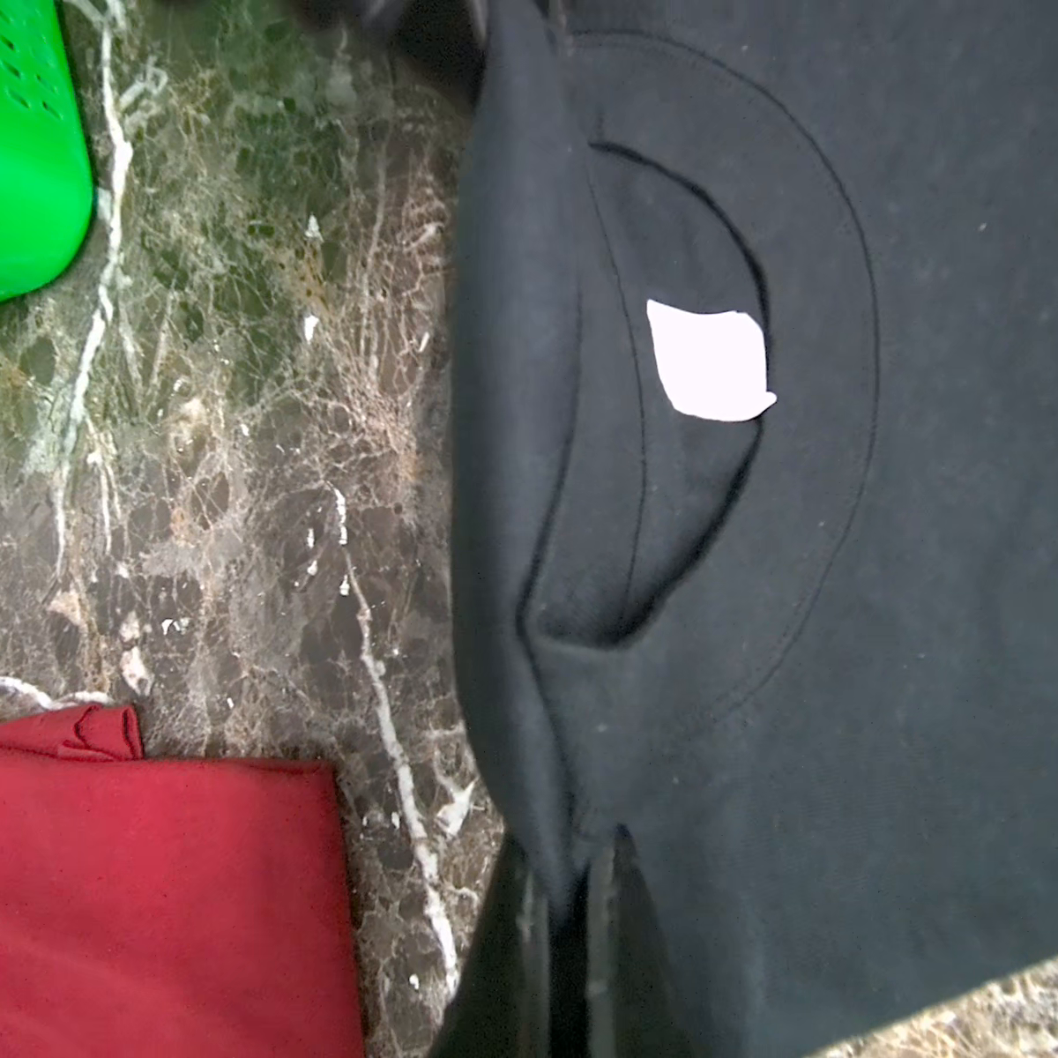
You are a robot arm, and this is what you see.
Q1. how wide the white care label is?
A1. 0.028 m

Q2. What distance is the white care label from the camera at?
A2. 0.155 m

